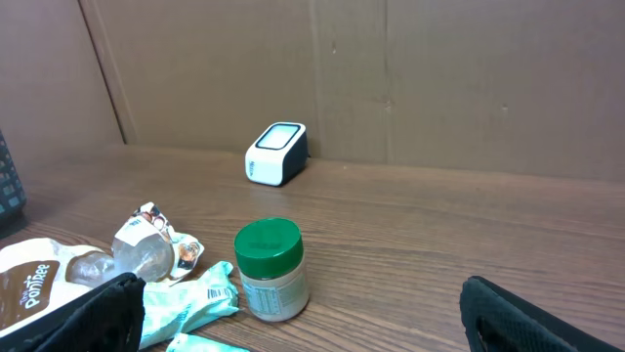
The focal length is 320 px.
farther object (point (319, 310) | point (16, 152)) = point (16, 152)
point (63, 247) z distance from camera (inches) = 15.2
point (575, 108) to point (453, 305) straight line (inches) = 15.2
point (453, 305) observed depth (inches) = 12.3
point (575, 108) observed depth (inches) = 18.8
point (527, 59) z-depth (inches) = 18.9
